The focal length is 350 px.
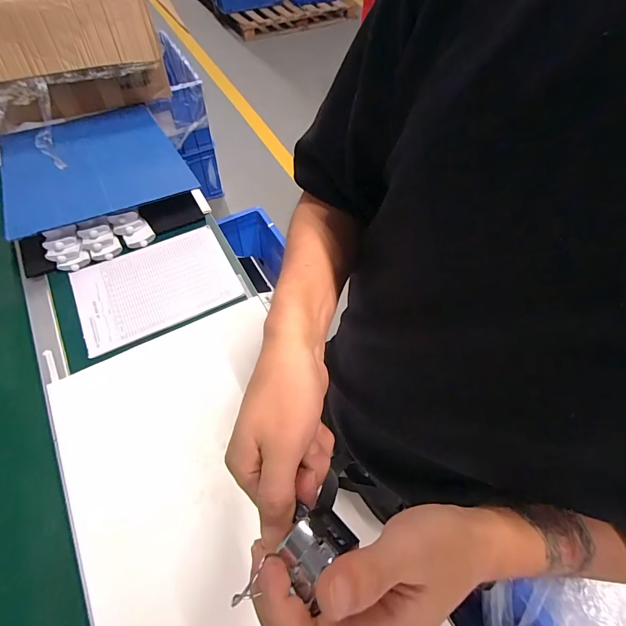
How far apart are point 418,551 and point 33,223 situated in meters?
0.79

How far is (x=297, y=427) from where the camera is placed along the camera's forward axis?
208 millimetres

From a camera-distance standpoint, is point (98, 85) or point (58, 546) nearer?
point (58, 546)

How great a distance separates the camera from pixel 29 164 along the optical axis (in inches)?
30.28

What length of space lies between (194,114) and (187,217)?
971 millimetres

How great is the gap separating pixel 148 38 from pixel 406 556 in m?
1.12

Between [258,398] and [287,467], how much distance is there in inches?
1.70

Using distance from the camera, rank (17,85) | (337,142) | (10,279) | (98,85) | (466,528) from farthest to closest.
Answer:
1. (98,85)
2. (17,85)
3. (10,279)
4. (337,142)
5. (466,528)

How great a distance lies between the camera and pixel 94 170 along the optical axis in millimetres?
783

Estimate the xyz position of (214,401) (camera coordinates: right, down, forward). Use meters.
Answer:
(-0.163, 0.146, 0.587)

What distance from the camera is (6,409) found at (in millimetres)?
659

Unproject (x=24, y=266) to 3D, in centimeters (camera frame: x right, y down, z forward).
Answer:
(-56.1, -9.0, 68.9)

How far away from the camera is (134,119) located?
3.084 ft

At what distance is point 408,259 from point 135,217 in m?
0.64

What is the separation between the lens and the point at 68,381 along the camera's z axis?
0.58 metres

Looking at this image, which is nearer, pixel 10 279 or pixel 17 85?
pixel 10 279

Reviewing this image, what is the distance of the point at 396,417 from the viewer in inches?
12.54

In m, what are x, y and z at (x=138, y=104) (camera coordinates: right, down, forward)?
(-0.499, -0.596, 1.012)

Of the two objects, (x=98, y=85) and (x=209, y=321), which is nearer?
(x=209, y=321)

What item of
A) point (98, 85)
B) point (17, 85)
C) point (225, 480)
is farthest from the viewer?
point (98, 85)

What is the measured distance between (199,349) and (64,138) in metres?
0.67

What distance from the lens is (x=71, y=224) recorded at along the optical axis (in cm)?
68.7

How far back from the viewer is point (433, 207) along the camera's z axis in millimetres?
291
